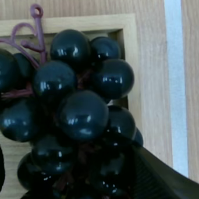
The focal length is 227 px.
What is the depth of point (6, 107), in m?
0.102
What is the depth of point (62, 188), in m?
0.109
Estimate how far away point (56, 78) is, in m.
0.096
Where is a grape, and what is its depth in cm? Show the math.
Pixel: (62, 108)
Edges: (65, 97), (101, 134)
Apparent size = sqrt((101 - 65)^2 + (134 - 97)^2) = 52 px
True size: about 2.1 cm
Distance = focal length * true size / apparent size = 227 * 2.1 / 52 = 9.2 cm
